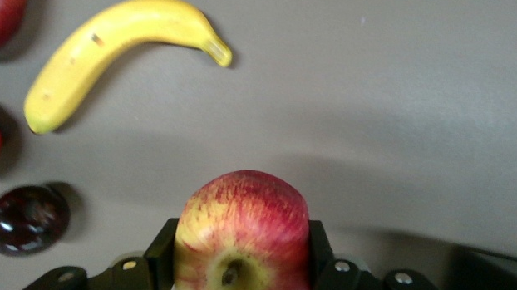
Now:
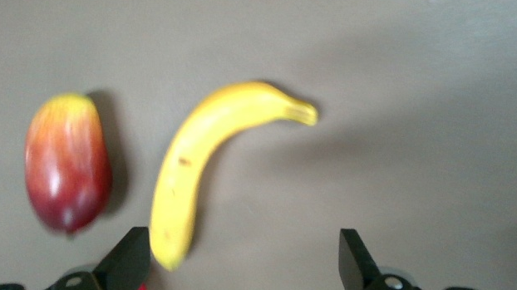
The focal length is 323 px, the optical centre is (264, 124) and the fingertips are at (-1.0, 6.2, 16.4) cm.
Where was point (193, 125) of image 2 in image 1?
[120, 11]
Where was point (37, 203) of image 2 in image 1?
out of view
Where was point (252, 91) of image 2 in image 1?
[185, 11]
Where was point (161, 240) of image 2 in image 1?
[38, 99]
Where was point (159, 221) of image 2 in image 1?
[45, 81]
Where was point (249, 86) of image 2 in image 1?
[185, 6]
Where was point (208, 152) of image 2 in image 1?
[122, 42]
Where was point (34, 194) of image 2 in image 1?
out of view
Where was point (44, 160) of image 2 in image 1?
out of view
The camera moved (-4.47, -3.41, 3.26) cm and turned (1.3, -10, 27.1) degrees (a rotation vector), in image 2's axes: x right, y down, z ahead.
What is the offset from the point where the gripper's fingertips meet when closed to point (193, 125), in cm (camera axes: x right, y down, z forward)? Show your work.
In image 1: (120, 11)
Lens distortion: small
Without the rotation = (120, 11) rotated by (-1.3, 10, -27.1) degrees = (151, 86)
Disparity in x = 151 - 193 = -42 px
Pixels from centre = 151 - 264 = -113 px
Depth = (focal length × move right - pixels from centre × move ahead) / disparity = (323 × (-4.47) - (-113) × 3.26) / (-42) = (-1443.81 - (-368.38)) / (-42) = -1075.43 / (-42) = 25.6 cm
Right of the camera = (x - centre x) × depth / focal length = (193 - 264) × 25.6 / 323 = -5.6 cm
Down from the camera = (y - centre y) × depth / focal length = (125 - 124) × 25.6 / 323 = 0.1 cm
From the fingertips = (right, down, depth) - fingertips = (-5.6, 0.1, 25.6) - (-1.0, 6.2, 16.4) = (-4.6, -6.1, 9.2) cm
Between the fingers? no
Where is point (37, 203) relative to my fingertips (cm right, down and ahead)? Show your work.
In image 1: out of view, so can't triangulate
Depth ≈ 25.8 cm
Right of the camera ≈ -18.3 cm
Down from the camera ≈ 6.4 cm
From the fingertips = (right, down, depth) - fingertips = (-18.3, 6.4, 25.8) - (-1.0, 6.2, 16.4) = (-17.3, 0.2, 9.4) cm
Between the fingers? no
